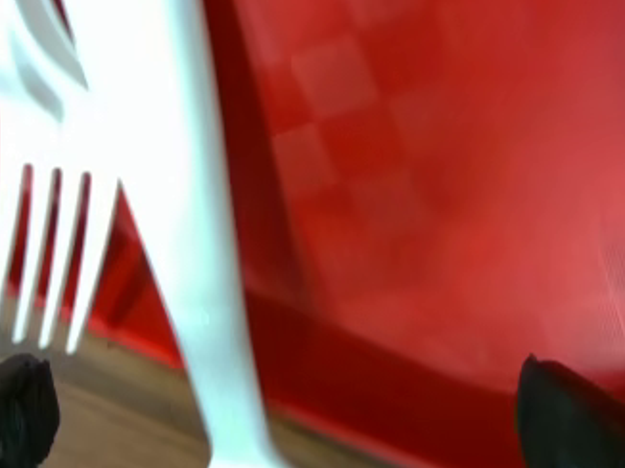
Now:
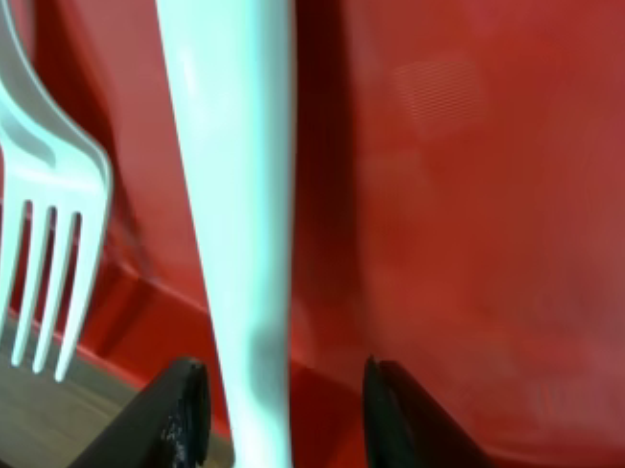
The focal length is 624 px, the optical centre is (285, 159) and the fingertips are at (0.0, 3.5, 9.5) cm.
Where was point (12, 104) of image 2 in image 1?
[34, 49]
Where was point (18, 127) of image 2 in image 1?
[34, 77]
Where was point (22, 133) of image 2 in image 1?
[37, 83]
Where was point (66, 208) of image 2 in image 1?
[73, 168]
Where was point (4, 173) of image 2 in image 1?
[3, 136]
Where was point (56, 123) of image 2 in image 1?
[72, 66]
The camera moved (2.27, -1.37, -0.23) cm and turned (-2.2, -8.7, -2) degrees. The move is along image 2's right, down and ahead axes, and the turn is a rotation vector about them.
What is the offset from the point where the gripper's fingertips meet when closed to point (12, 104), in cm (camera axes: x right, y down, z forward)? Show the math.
Same point in image 1: (34, 49)
Lens distortion: small
With the camera's turn undone = (34, 49) rotated by (2.2, 8.7, 2) degrees = (141, 23)
Disparity in x = 141 − 12 = 129 px
Pixels from centre = 141 − 285 = -144 px
Depth = (focal length × move right − pixels from centre × move ahead) / disparity = (624 × 2.27 − (-144) × (-0.23)) / 129 = (1416.48 − 33.12) / 129 = 1383.36 / 129 = 10.7 cm
Right of the camera = (x − centre x) × depth / focal length = (12 − 285) × 10.7 / 624 = -4.7 cm
Down from the camera = (y − centre y) × depth / focal length = (104 − 159) × 10.7 / 624 = -0.9 cm
Offset = (right, down, depth) − fingertips = (-4.7, -0.9, 10.7) − (0.0, 3.5, 9.5) = (-4.7, -4.4, 1.2) cm
Is that point where the fingertips would close? no
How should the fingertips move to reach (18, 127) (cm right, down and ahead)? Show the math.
Same point in image 1: (34, 77)
Lens distortion: small
With the camera's turn undone = (34, 77) rotated by (2.2, 8.7, 2) degrees = (141, 50)
Disparity in x = 141 − 18 = 123 px
Pixels from centre = 141 − 285 = -144 px
Depth = (focal length × move right − pixels from centre × move ahead) / disparity = (624 × 2.27 − (-144) × (-0.23)) / 123 = (1416.48 − 33.12) / 123 = 1383.36 / 123 = 11.2 cm
Right of the camera = (x − centre x) × depth / focal length = (18 − 285) × 11.2 / 624 = -4.8 cm
Down from the camera = (y − centre y) × depth / focal length = (127 − 159) × 11.2 / 624 = -0.6 cm
Offset = (right, down, depth) − fingertips = (-4.8, -0.6, 11.2) − (0.0, 3.5, 9.5) = (-4.8, -4.1, 1.7) cm
Is that point where the fingertips would close? no
